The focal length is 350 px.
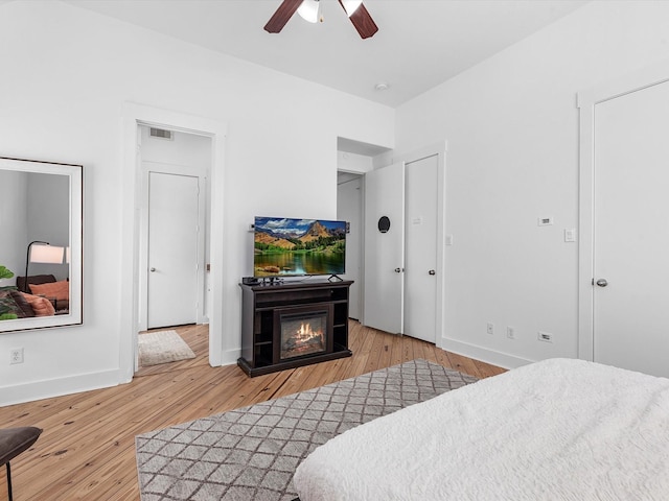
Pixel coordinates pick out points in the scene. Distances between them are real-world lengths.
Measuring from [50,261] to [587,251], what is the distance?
13.8 feet

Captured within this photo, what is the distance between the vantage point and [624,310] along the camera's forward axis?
2.60 meters

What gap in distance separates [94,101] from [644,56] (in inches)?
167

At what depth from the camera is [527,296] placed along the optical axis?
127 inches

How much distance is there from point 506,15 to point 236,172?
2.78m

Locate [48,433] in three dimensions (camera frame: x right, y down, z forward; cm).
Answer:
(-177, 113, 214)

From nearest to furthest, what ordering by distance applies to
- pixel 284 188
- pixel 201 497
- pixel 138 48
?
pixel 201 497
pixel 138 48
pixel 284 188

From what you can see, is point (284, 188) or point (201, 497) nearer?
point (201, 497)

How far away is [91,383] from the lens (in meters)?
2.80

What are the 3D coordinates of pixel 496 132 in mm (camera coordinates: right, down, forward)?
(1632, -1199, 3496)

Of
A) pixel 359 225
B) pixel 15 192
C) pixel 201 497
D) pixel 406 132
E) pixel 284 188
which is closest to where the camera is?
pixel 201 497

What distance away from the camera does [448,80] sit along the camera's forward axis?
13.1 ft

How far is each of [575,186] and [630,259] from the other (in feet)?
2.33

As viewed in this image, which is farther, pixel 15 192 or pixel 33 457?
pixel 15 192

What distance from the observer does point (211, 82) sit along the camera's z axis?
3.38 m

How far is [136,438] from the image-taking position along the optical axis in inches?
81.3

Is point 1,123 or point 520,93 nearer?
point 1,123

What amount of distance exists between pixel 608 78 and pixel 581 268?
1.51 metres

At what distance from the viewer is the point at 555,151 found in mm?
3020

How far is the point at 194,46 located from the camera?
10.8 ft

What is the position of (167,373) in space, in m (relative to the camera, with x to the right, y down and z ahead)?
(-1.53, 1.13, 3.18)

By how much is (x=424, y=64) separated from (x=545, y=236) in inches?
84.3

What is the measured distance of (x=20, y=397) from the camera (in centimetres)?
255
